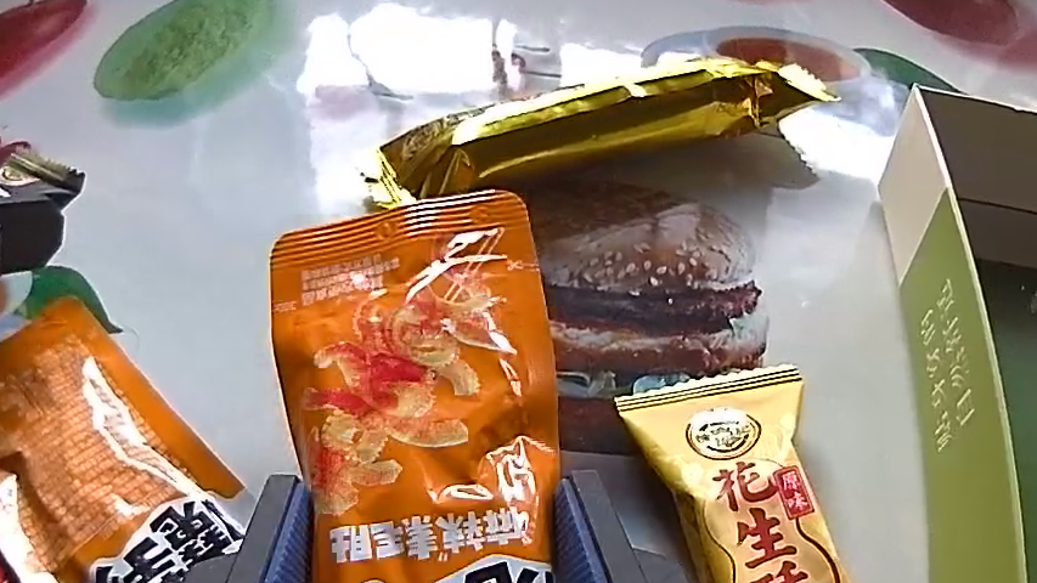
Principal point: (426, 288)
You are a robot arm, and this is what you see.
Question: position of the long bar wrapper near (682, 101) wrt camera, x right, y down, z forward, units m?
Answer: 0.070, -0.054, 0.190

